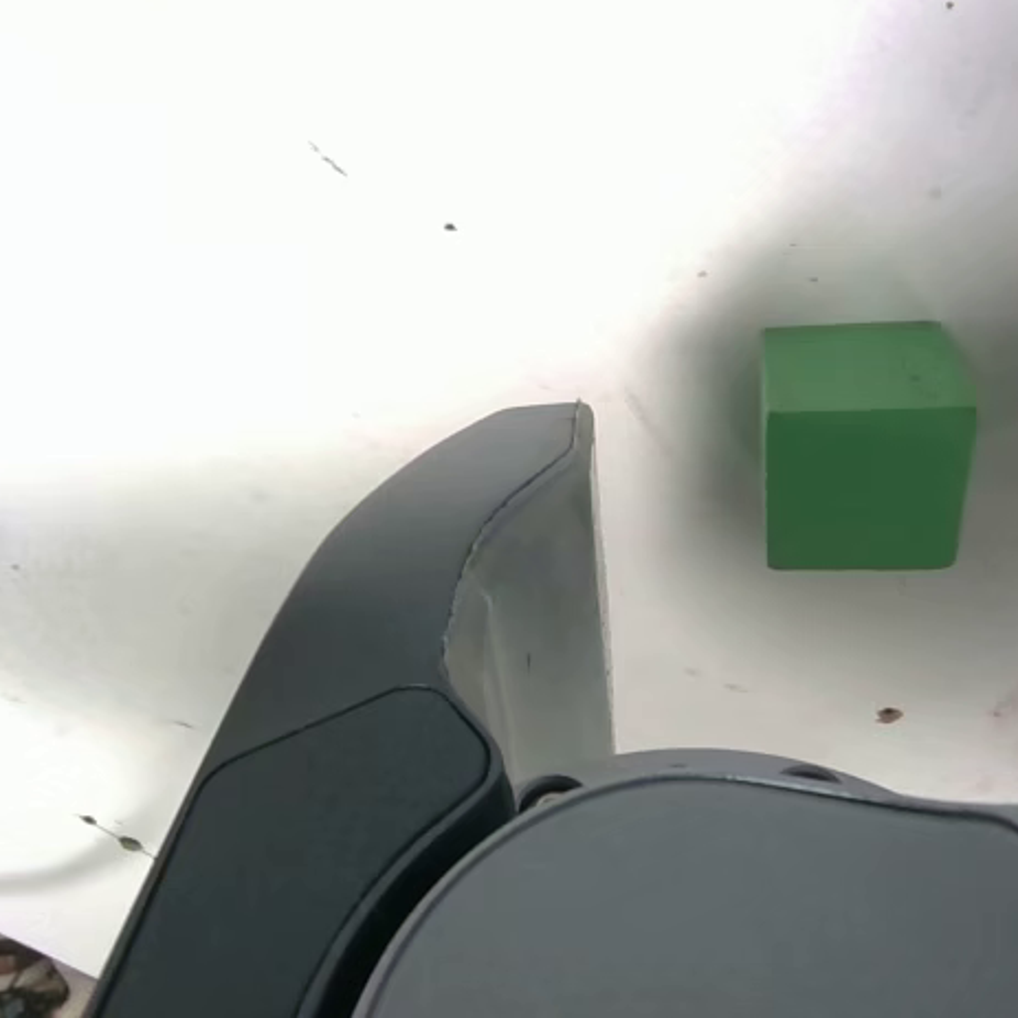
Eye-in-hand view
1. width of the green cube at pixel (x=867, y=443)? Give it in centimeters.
roughly 4.1 centimeters
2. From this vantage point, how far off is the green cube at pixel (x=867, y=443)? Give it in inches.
roughly 6.6 inches
